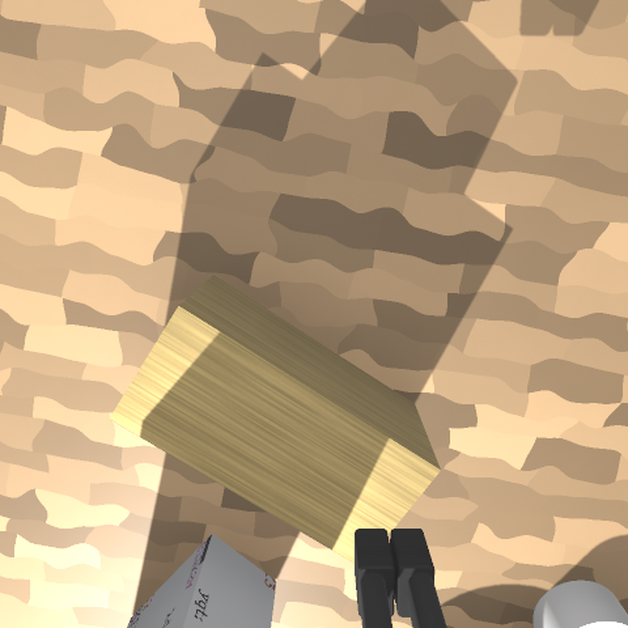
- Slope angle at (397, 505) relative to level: 0°
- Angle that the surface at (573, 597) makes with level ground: 90°
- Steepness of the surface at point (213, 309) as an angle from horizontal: 90°
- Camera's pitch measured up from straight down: 14°
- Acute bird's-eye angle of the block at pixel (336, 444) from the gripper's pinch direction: 34°
